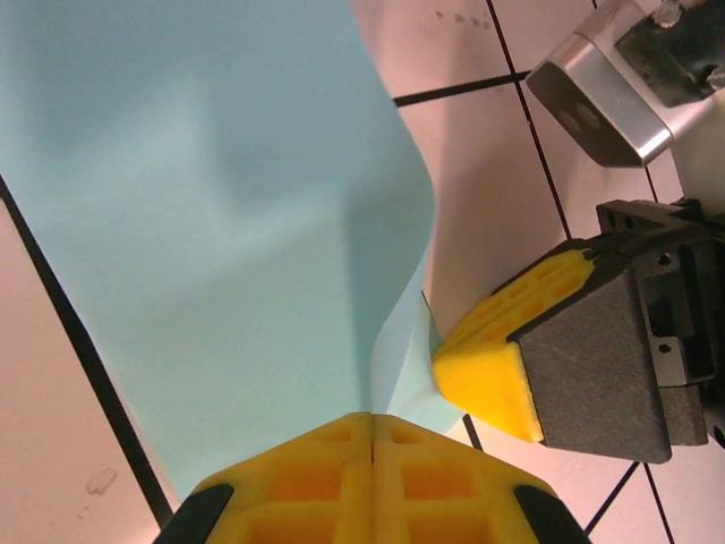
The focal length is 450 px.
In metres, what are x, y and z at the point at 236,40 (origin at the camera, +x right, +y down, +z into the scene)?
(-0.037, -0.071, 0.134)

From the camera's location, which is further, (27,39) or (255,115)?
(255,115)

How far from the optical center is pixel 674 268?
0.119 metres

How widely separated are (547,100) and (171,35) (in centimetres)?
11.5

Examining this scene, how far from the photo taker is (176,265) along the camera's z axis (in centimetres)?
11.8

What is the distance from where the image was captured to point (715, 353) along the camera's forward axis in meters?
0.121

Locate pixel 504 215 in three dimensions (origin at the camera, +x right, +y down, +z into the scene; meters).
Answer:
(0.062, -0.025, 0.192)

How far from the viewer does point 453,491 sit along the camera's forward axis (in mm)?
73

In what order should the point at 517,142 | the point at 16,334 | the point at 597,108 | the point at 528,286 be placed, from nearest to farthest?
the point at 16,334 < the point at 597,108 < the point at 528,286 < the point at 517,142

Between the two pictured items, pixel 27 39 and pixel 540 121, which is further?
pixel 540 121

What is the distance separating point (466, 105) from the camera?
0.187m

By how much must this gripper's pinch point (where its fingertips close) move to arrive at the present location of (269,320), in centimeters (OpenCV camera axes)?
(-2.8, -2.1, 3.6)

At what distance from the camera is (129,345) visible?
0.360ft

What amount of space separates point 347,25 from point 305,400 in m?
0.128

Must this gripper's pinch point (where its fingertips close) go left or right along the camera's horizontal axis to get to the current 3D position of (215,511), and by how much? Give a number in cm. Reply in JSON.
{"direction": "left", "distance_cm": 2.0}

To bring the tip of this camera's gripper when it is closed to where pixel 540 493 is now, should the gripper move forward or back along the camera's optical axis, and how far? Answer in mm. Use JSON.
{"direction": "back", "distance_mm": 31}

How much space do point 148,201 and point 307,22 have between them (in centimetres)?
8.2

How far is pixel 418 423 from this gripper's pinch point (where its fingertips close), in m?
0.066

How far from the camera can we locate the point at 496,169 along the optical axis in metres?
0.193

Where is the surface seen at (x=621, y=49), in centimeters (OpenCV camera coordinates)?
(6.5, -5.6, 11.1)

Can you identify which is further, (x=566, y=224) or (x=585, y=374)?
(x=566, y=224)

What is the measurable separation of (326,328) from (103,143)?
0.079 meters

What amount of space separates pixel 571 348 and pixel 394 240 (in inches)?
2.62

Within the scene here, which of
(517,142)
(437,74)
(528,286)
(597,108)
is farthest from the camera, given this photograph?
(517,142)

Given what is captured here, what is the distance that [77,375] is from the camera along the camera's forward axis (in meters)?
0.103

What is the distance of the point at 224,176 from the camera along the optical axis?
128 mm

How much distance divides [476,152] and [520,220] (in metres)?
0.037
